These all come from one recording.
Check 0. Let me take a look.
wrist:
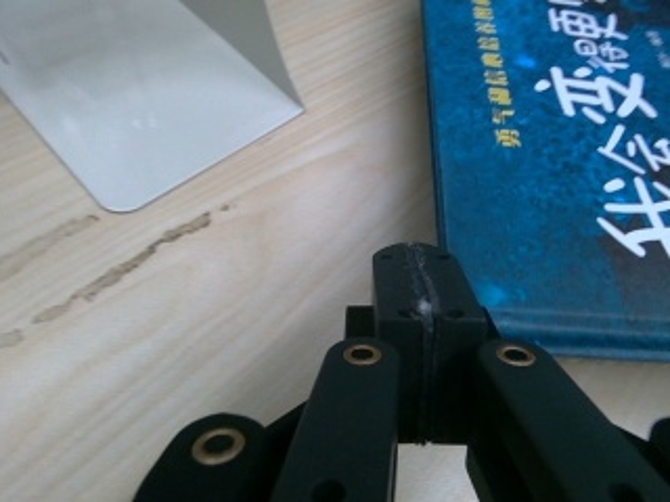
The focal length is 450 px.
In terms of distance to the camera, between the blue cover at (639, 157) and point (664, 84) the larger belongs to point (664, 84).
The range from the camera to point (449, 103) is 0.141 m.
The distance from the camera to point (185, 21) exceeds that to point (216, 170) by 0.039 m.
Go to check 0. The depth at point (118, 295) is 0.145 m.
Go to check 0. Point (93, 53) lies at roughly 0.196 m from the camera.
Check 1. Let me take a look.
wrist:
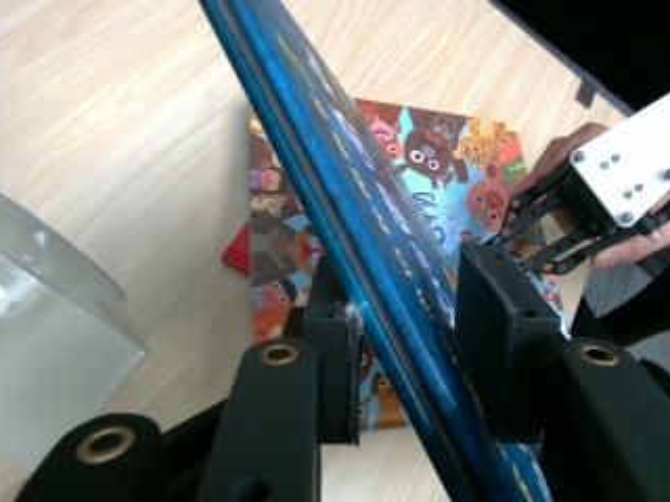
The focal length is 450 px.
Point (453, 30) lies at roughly 0.507 m from the camera.
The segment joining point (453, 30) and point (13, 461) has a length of 0.542 m.
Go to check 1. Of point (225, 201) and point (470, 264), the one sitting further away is point (225, 201).
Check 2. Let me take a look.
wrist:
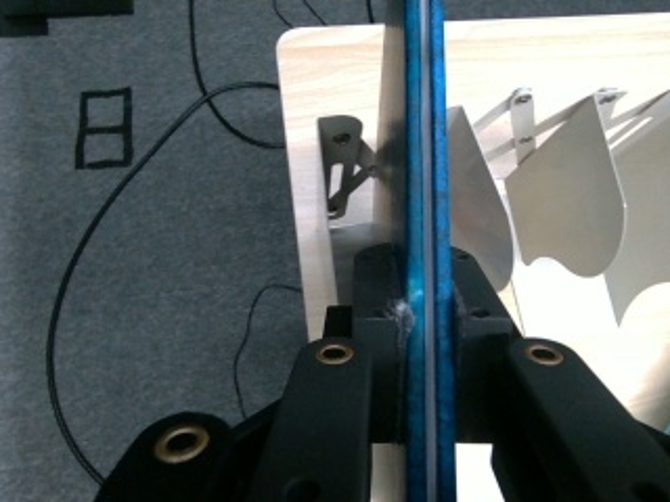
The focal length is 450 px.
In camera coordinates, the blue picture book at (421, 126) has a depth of 0.089 m.
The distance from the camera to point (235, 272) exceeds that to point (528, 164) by 0.689 m.
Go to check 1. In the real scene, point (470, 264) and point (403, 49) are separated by 0.438 m, point to point.
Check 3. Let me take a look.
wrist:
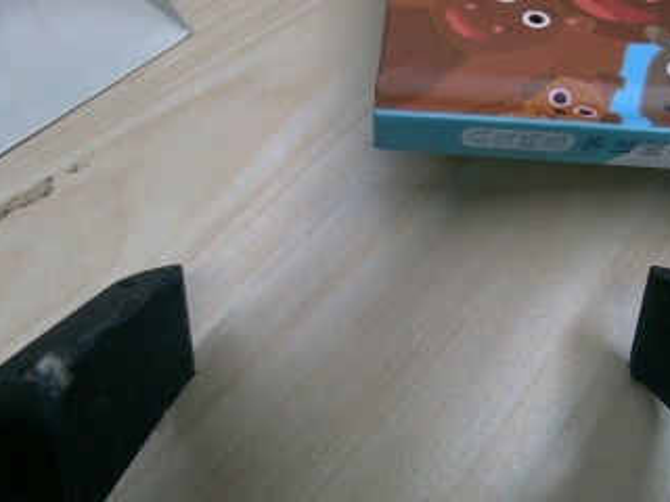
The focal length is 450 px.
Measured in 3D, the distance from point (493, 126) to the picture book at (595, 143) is 0.019 m.
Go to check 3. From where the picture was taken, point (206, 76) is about 0.137 m away.
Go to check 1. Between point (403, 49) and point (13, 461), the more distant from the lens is point (403, 49).
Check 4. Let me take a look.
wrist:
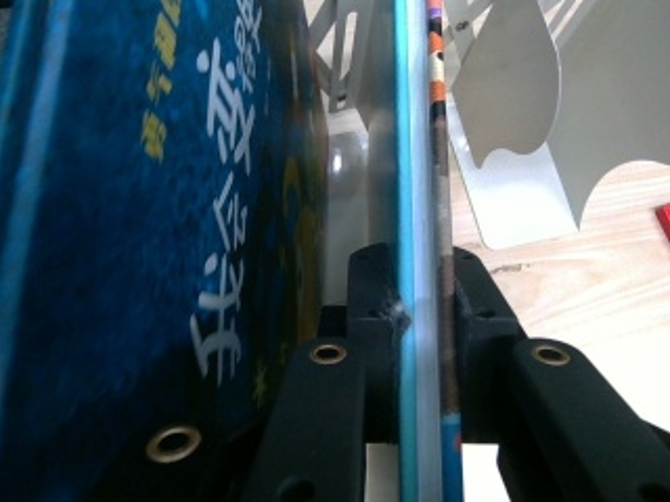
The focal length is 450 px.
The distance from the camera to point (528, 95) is 0.263 m.
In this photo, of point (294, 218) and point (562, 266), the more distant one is point (562, 266).
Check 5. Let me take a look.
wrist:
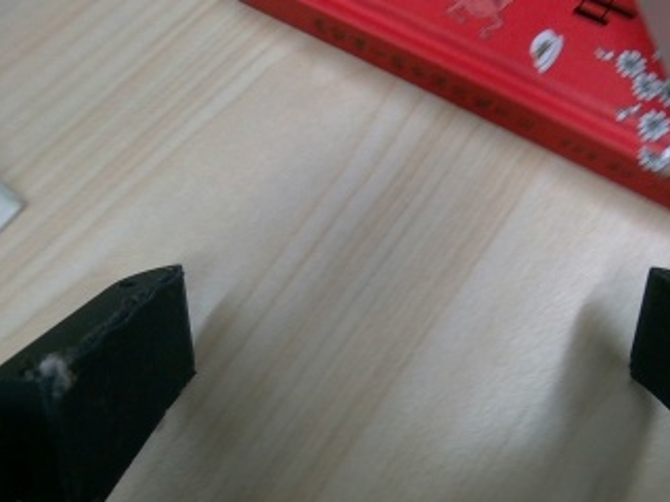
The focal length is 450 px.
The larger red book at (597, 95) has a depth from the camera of 0.102 m.
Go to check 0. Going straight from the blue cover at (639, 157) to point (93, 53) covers 0.212 m.
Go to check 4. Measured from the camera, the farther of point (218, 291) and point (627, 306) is point (627, 306).
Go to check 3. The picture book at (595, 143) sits 0.078 m from the camera.
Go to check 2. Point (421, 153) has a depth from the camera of 0.087 m.
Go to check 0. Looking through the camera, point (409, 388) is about 0.078 m away.
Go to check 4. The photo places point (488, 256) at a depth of 0.358 m.
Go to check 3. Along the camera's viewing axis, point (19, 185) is 0.122 m out.
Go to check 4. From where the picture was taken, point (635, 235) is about 0.369 m away.
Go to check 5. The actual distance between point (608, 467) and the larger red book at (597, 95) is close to 0.082 m.
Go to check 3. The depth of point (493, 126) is 0.078 m.
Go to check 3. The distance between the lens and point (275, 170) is 0.119 m.
